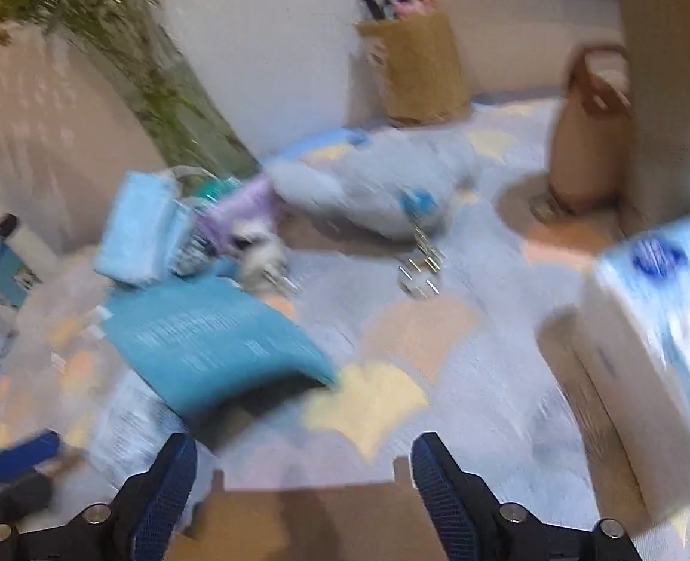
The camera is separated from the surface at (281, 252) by 24.5 cm.
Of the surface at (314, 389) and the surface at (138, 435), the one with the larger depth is the surface at (314, 389).
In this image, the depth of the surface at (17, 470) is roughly 13.0 cm.
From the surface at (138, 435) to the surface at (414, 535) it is 12.3 cm.
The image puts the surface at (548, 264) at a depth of 18.0 cm.
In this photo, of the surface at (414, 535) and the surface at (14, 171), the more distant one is the surface at (14, 171).
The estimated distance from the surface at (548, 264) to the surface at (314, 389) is 14.2 cm.
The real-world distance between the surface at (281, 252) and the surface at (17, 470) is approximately 22.6 cm.
